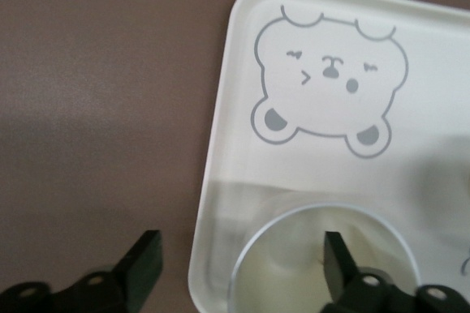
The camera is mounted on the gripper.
What's the sideways correction so the jaws line up with the tray @ (361, 99) in centimeters? Reply in plain English. Answer: It comes to 7.6 centimeters to the right.
Along the tool's pointing axis, how far past the tip is the tray @ (361, 99) in centimeters? Reply in plain English. Answer: Estimated 5.2 centimeters.
by how far is the tray @ (361, 99) above or below the gripper axis in the wrist cam image
Use centimeters. Reply in plain English. Answer: The tray @ (361, 99) is 8.1 centimeters up.
